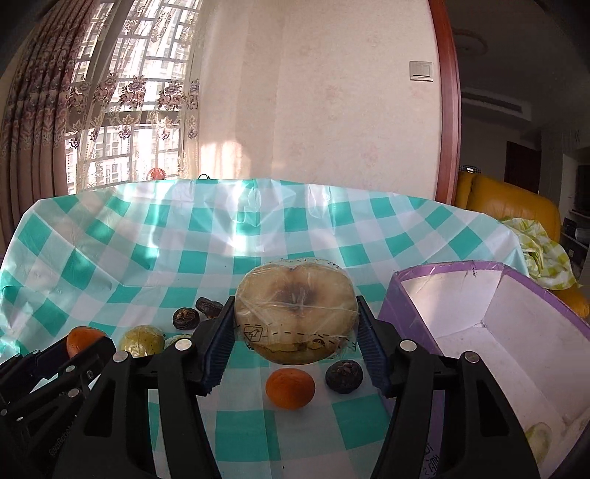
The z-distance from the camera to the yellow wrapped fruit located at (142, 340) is 203 millimetres.
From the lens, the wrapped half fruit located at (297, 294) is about 105 millimetres away.
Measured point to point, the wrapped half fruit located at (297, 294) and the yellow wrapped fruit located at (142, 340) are 224 millimetres apart.
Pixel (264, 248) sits 499 millimetres from the camera.
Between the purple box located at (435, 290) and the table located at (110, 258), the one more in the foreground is the purple box.
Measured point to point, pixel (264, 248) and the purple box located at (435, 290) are 356 millimetres apart.
